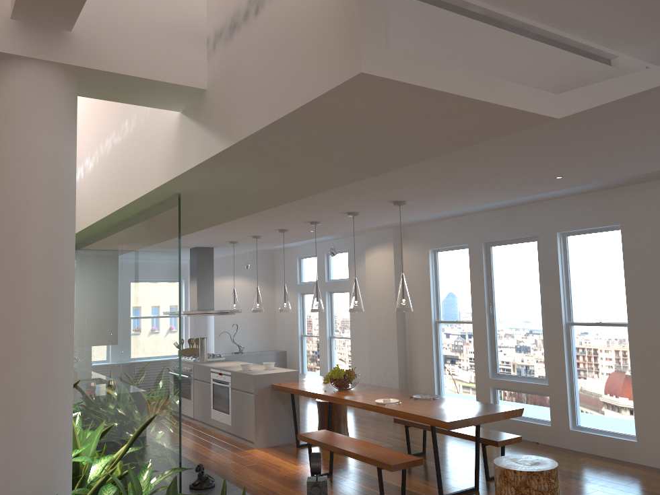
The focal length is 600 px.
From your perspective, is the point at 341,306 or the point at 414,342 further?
the point at 341,306

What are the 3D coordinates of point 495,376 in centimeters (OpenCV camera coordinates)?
(203, 158, 733)

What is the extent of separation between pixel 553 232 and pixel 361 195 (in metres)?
2.74

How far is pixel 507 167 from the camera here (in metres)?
4.10

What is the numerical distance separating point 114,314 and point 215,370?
11.8 feet

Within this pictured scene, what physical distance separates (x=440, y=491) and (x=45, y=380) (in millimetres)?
3657

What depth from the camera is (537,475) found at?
13.9 ft

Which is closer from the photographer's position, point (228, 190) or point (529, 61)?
point (529, 61)

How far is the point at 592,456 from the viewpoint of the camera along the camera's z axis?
606 centimetres

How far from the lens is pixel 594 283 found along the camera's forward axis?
20.8 feet

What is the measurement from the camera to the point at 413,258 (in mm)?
8556

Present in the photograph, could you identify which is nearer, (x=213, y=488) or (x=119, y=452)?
(x=119, y=452)

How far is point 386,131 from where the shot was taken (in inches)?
88.0

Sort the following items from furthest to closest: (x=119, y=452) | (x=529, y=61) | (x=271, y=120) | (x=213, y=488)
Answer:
(x=213, y=488) > (x=119, y=452) > (x=529, y=61) > (x=271, y=120)

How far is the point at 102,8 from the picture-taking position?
2388mm

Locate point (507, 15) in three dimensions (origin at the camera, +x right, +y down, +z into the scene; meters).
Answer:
(0.67, -0.87, 2.23)

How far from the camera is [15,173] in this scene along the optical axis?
2.19 metres

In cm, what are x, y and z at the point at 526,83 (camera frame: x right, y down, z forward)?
(75, -62, 226)

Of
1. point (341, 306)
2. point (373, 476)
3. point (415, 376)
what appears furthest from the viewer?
point (341, 306)

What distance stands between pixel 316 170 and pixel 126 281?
1960 millimetres

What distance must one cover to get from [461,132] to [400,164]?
1.79 feet

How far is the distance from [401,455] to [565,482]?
1.59 metres

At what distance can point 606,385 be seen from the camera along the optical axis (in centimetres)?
614
